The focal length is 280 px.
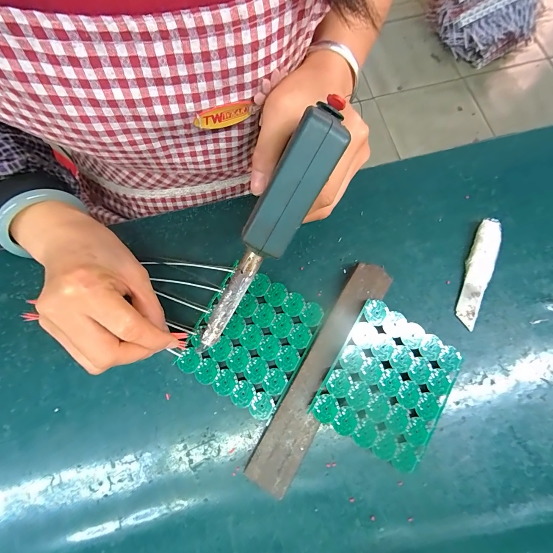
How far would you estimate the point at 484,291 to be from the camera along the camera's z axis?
0.840 feet

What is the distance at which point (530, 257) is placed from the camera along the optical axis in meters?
0.268

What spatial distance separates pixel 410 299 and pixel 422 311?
0.015 metres

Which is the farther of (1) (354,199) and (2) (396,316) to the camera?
(1) (354,199)

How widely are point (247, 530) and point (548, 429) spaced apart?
0.256 meters

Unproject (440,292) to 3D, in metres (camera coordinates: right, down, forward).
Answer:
(0.152, 0.015, 0.262)

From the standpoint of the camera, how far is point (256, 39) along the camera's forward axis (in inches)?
6.55

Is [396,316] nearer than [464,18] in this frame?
Yes

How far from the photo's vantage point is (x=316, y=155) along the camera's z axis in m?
0.148

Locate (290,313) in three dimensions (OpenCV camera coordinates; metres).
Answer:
(0.013, 0.033, 0.255)

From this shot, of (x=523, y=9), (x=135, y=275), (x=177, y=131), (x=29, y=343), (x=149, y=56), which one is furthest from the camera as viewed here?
(x=523, y=9)

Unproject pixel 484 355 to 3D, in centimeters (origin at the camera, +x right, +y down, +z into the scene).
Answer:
(18.1, 6.9, 24.4)

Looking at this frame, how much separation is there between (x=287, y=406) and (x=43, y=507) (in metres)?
0.216

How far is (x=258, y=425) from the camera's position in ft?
0.777

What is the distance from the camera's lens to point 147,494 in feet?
0.754

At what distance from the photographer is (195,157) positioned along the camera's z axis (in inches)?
9.21

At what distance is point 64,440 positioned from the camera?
0.791ft

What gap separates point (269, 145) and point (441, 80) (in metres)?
1.630

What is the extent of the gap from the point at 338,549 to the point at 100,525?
187 millimetres

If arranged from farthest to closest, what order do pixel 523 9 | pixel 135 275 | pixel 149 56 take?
1. pixel 523 9
2. pixel 135 275
3. pixel 149 56

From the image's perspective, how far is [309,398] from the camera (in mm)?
231

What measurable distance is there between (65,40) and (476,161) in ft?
1.155

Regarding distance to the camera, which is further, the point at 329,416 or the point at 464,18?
the point at 464,18
